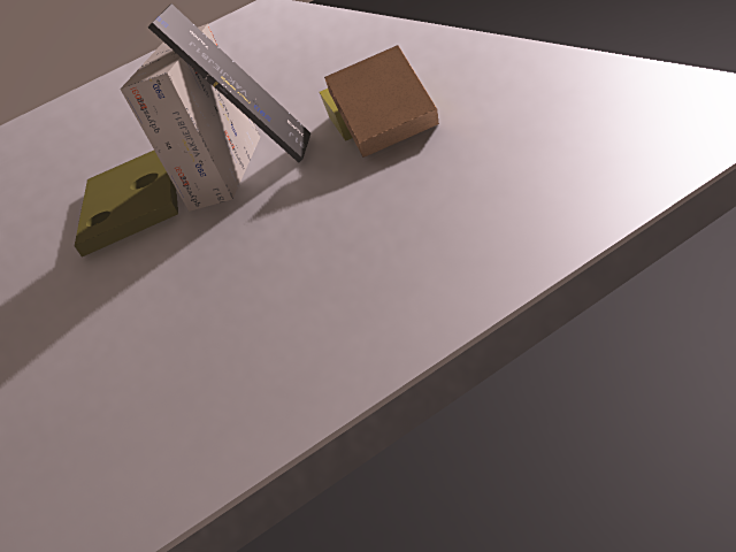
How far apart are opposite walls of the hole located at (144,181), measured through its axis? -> 1.2 inches
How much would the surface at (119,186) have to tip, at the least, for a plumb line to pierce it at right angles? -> 0 deg
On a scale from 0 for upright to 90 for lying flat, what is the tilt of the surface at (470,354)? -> 1 deg
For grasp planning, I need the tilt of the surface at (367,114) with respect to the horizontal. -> 29 deg
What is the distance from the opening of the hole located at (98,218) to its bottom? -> 0.3 inches
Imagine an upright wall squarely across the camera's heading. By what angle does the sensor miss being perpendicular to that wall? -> 57 deg
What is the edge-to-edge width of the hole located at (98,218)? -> 0.9 inches
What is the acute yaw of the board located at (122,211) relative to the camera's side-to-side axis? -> 74 deg
